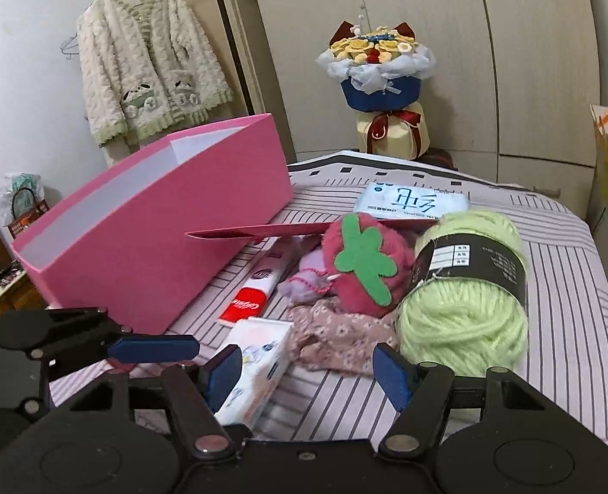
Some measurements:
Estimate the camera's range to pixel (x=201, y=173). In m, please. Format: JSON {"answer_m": 0.266}
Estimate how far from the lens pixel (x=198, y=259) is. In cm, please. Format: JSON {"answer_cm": 27.5}
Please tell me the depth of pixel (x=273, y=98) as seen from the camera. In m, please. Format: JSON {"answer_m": 1.240}
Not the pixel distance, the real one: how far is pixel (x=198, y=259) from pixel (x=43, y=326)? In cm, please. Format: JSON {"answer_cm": 15.4}
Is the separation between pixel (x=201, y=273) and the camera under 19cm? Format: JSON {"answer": false}
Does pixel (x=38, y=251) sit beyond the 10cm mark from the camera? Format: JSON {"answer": true}
